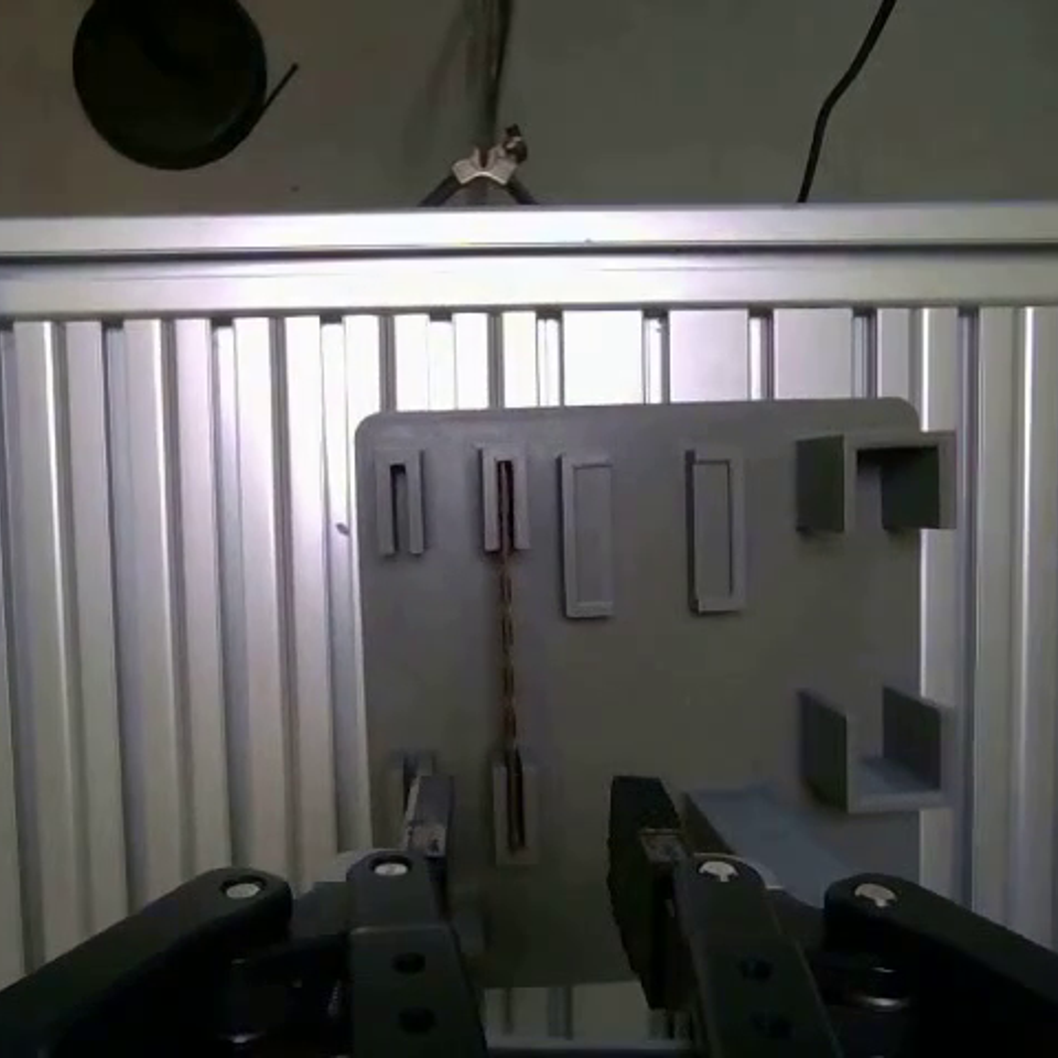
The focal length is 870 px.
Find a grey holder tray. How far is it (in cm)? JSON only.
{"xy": [717, 560], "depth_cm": 31.2}
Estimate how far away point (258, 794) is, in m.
0.326
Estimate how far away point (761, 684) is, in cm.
32.2
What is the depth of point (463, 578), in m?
0.315
